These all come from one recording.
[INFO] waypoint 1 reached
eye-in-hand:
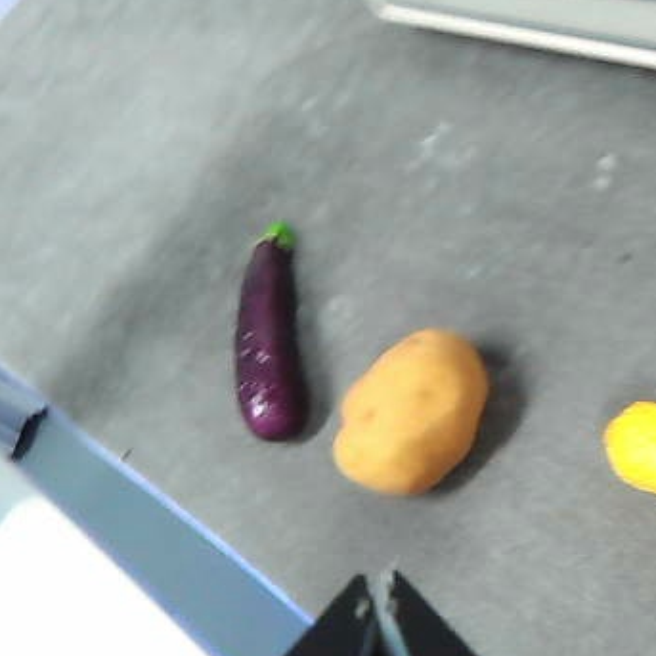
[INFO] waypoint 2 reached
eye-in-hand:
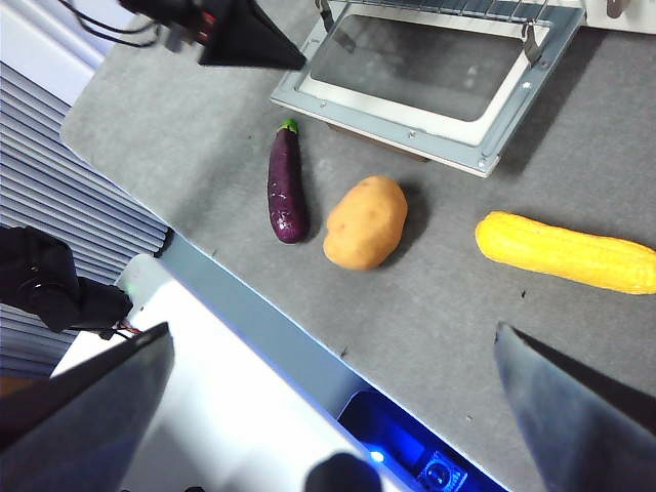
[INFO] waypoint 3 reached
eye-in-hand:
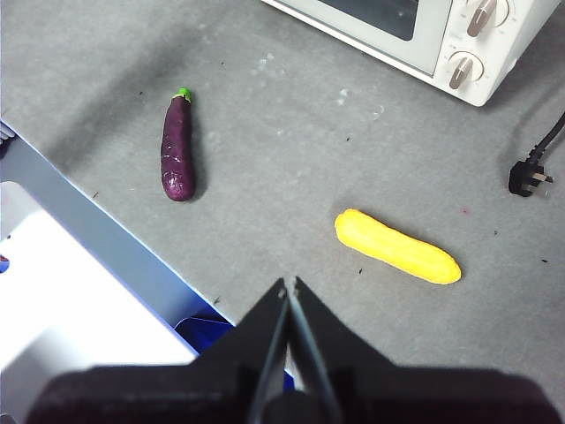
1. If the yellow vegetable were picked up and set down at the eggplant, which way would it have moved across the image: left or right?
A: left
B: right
A
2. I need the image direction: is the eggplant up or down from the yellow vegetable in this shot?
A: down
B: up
B
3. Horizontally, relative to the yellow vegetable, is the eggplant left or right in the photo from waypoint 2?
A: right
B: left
B
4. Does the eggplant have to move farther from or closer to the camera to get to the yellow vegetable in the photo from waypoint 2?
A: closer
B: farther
A
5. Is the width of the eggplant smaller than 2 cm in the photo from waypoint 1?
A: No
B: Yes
A
